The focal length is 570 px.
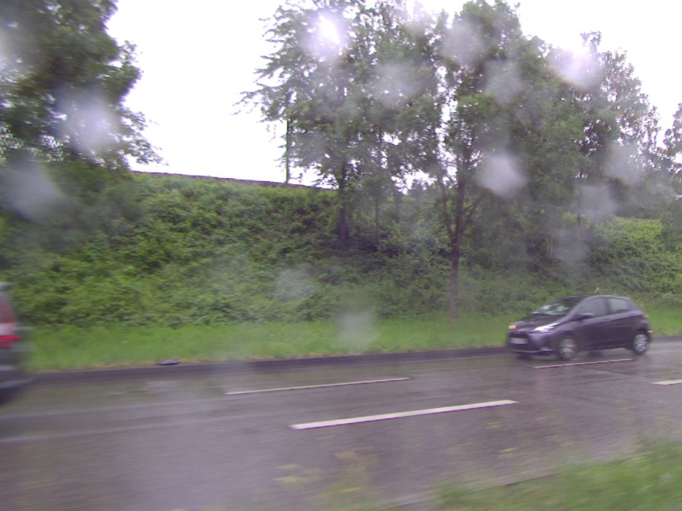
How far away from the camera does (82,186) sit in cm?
1520

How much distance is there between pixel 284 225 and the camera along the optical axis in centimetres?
2604

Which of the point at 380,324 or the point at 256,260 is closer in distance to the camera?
the point at 380,324

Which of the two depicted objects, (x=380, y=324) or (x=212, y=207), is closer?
(x=380, y=324)

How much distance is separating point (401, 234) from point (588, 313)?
14.3 metres

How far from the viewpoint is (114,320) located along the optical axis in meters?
6.65

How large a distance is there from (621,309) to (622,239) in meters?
23.8

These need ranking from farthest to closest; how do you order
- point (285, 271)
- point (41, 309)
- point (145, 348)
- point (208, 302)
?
point (285, 271)
point (208, 302)
point (145, 348)
point (41, 309)

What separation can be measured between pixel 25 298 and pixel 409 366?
9.53m

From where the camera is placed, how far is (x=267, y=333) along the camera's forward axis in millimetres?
15055

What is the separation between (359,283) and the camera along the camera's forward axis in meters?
23.2

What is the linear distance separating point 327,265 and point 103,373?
17.2 meters

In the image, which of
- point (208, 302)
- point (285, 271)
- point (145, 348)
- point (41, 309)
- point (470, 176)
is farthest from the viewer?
point (285, 271)

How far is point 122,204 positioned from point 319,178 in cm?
1159

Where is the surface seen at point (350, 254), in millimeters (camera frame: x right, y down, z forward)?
(461, -51, 25195)

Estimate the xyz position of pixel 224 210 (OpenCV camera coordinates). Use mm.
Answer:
(-5061, -1901, 26221)

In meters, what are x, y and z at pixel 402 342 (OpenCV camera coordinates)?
(1.57, 2.10, 14.19)

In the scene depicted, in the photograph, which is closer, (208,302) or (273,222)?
(208,302)

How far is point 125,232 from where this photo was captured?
22.8m

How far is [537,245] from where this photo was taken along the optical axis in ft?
102

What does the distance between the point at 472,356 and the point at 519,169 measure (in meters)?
6.96

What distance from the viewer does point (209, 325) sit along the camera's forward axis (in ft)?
51.4

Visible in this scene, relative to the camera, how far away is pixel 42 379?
627 centimetres
